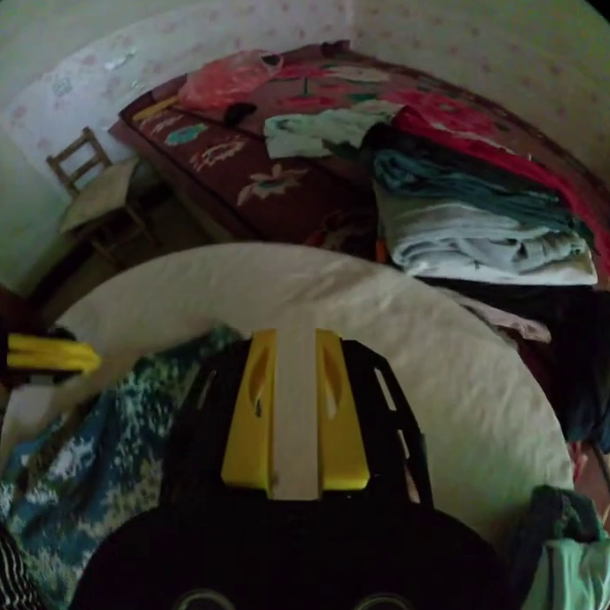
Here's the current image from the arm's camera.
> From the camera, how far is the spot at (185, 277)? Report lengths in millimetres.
341 mm
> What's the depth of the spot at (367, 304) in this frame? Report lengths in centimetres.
30.5 cm
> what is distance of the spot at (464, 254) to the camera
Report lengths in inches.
11.4 in
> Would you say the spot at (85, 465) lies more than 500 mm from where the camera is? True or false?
false
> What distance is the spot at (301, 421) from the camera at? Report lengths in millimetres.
243 mm
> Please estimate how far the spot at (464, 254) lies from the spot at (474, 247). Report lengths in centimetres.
1.7 cm
